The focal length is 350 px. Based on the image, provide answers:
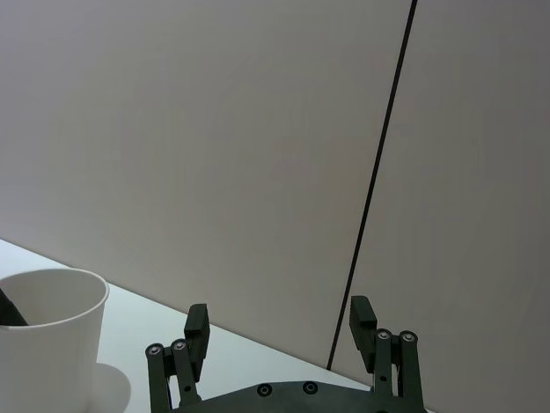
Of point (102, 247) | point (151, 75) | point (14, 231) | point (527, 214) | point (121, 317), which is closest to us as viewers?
point (527, 214)

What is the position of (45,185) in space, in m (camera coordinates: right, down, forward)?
(-0.352, -0.032, 0.524)

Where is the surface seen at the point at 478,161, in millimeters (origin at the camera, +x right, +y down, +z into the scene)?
(175, -39, 297)

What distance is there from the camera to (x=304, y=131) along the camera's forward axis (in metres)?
0.352

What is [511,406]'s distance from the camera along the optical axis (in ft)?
1.099

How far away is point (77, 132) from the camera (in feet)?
1.559

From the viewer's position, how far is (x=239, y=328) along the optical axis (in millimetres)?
445

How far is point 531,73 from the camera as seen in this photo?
0.884ft

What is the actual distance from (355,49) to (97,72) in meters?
0.326

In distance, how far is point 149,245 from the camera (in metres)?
0.473

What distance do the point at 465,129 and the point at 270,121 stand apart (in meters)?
0.183

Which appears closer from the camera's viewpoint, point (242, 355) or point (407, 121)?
point (407, 121)

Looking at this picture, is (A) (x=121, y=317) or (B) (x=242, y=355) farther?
(A) (x=121, y=317)

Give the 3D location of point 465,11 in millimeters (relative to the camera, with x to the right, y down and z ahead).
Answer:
(152, -156, 276)

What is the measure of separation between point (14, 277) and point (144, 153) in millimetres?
208

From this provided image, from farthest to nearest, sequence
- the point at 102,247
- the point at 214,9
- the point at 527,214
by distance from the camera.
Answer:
the point at 102,247 → the point at 214,9 → the point at 527,214

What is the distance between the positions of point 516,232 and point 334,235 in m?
0.160

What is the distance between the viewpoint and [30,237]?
568mm

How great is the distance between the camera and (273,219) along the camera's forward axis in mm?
389

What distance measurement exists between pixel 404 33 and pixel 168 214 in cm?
33.2

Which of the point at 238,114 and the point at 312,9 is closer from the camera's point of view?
the point at 312,9

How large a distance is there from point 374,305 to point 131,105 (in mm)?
371

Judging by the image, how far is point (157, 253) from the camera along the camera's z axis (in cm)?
47.1
